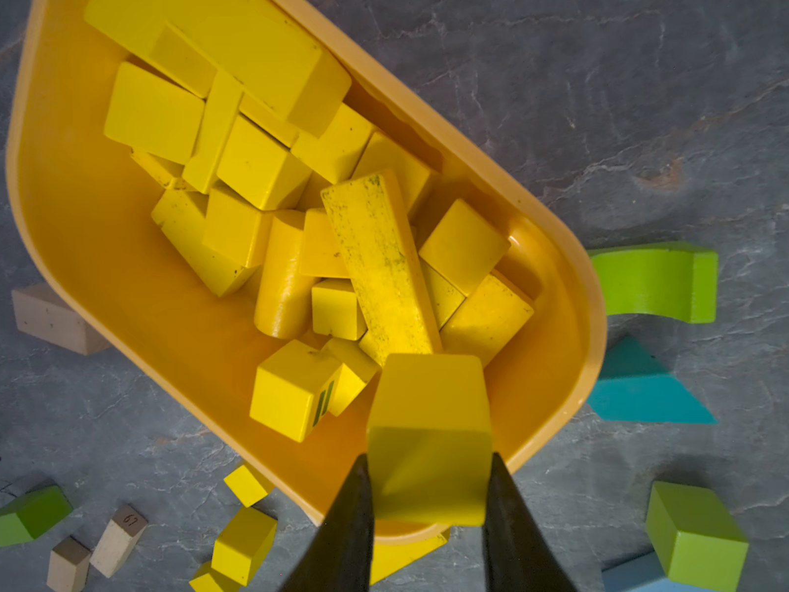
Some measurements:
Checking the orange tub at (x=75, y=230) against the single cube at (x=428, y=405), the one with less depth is the single cube.
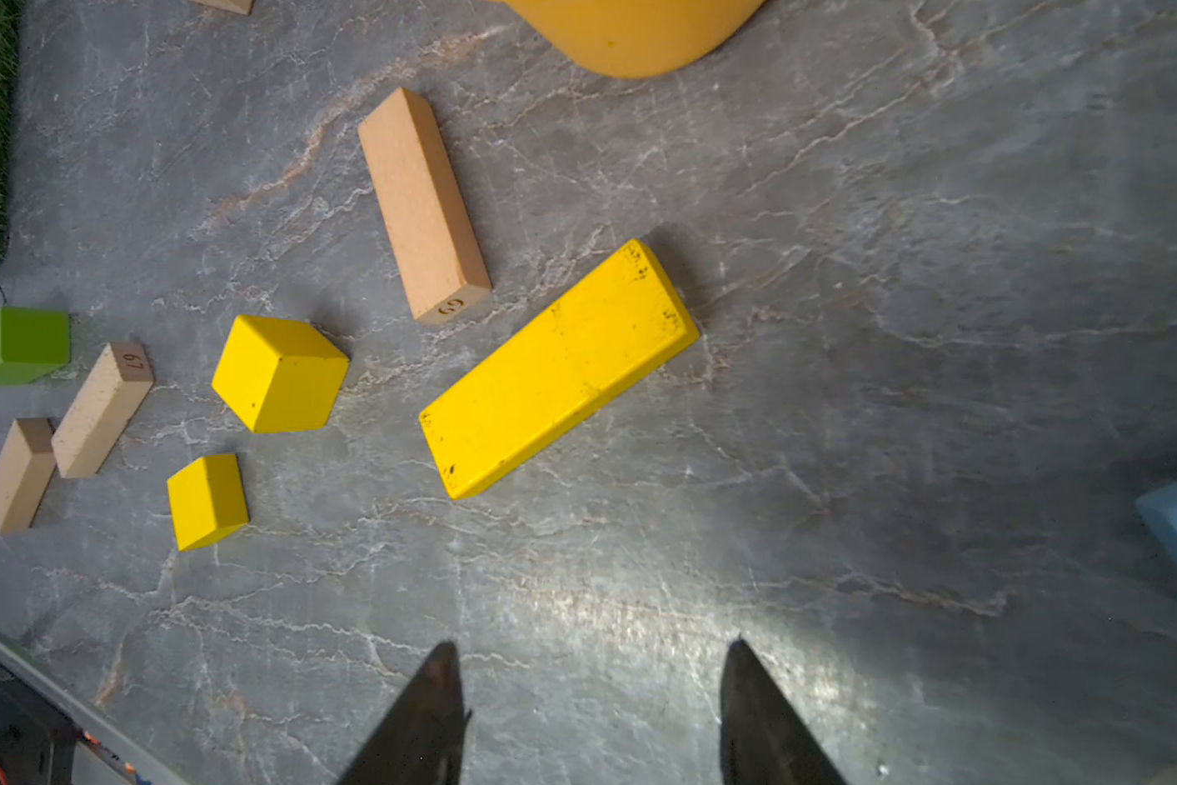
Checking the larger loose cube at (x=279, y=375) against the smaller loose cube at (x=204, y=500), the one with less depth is the larger loose cube.
